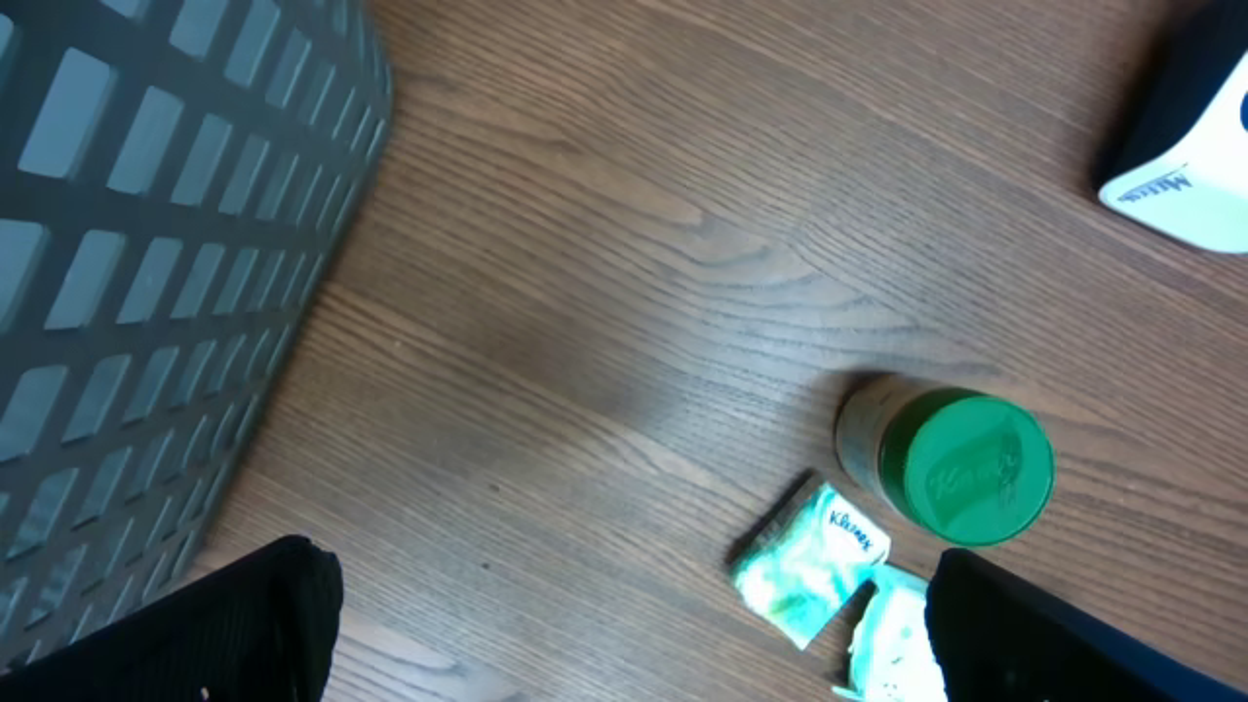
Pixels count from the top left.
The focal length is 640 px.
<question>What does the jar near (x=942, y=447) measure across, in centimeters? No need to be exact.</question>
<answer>6 centimeters</answer>
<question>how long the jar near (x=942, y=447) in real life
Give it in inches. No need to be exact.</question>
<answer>4 inches</answer>
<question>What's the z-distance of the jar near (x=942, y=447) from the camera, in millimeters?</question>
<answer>264 millimeters</answer>
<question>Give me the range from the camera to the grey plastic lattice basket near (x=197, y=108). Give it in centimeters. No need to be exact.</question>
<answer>16 centimeters</answer>
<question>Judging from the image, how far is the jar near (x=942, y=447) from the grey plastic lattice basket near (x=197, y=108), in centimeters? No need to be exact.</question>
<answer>28 centimeters</answer>
